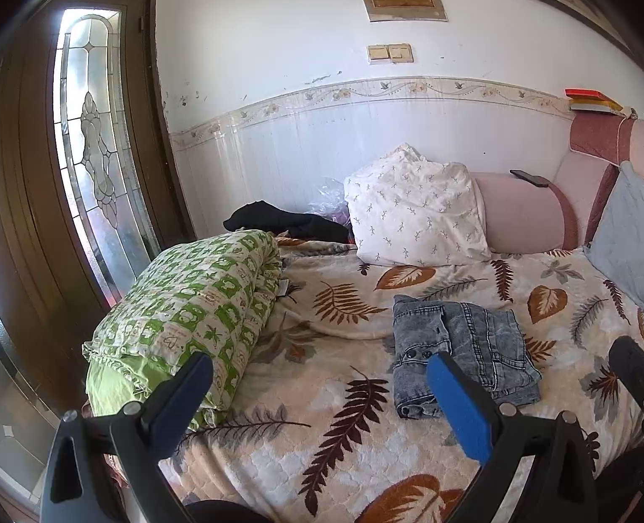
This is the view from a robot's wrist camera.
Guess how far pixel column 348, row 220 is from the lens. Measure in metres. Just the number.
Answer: 0.790
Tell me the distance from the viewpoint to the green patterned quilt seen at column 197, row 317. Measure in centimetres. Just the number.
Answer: 29.8
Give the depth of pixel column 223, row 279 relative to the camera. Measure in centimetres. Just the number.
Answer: 38.1
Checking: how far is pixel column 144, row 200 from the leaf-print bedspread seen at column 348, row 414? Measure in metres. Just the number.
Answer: 1.082
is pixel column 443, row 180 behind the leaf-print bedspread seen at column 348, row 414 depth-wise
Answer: yes
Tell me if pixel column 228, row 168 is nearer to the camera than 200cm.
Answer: yes
